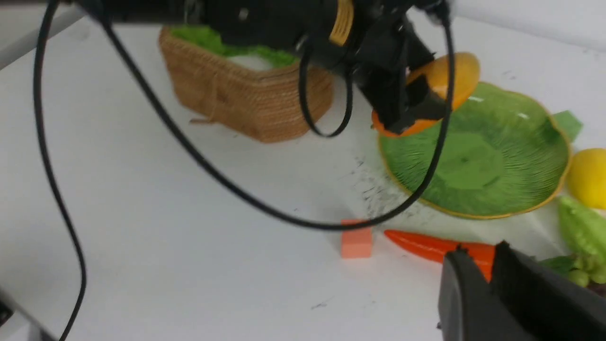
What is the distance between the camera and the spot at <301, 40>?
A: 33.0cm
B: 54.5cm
A
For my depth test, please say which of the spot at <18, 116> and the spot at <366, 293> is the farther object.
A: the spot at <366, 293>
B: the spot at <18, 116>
B
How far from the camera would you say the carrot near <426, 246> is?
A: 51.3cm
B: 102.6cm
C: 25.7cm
A
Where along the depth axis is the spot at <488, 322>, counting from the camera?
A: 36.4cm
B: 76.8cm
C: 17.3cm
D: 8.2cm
D
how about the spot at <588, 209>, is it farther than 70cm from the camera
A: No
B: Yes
A
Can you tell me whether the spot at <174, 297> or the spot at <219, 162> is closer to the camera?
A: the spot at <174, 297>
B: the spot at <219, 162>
A
